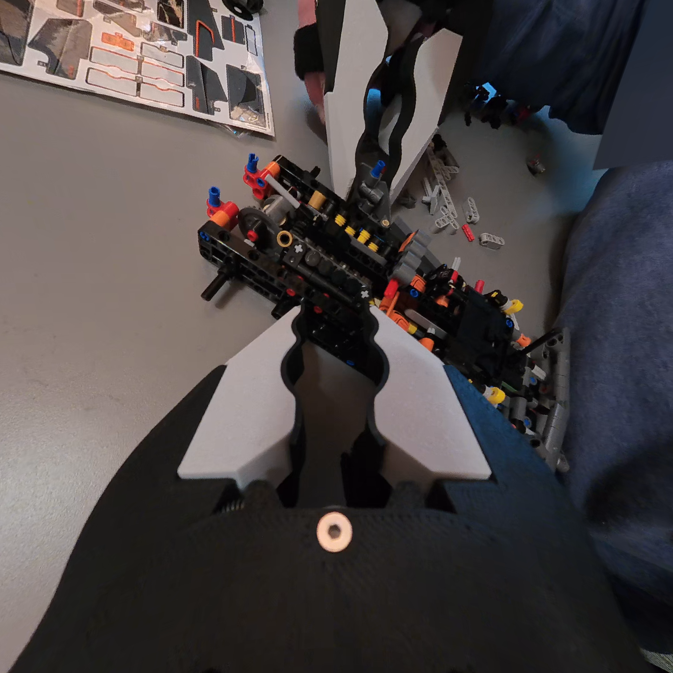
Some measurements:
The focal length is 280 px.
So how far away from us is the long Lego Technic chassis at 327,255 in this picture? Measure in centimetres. It's roughly 15.1 cm from the lens.
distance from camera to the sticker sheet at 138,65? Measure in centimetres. Roughly 17.4 cm from the viewpoint.
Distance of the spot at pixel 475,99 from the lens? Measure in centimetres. I'd estimate 32.8 cm.
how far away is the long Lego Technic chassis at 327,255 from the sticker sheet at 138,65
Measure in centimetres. Around 17.2 cm, point to point.
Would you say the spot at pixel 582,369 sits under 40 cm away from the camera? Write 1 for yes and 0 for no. 1
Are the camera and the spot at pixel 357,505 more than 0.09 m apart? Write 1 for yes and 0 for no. 1
